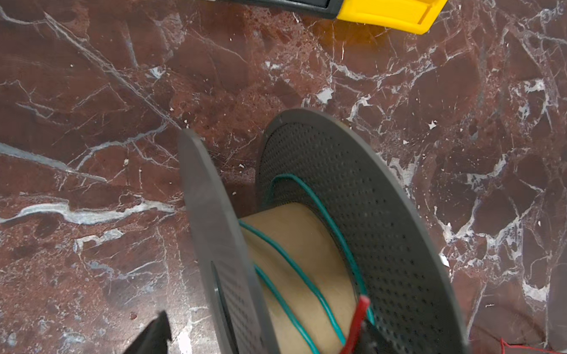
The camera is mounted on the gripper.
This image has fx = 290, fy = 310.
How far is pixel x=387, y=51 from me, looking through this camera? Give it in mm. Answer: 355
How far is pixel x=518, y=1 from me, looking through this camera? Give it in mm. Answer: 463
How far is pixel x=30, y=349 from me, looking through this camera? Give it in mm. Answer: 205
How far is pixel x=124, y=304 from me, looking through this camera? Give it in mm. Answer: 232
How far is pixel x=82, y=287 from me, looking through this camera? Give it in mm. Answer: 220
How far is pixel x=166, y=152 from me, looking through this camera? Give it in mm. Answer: 249
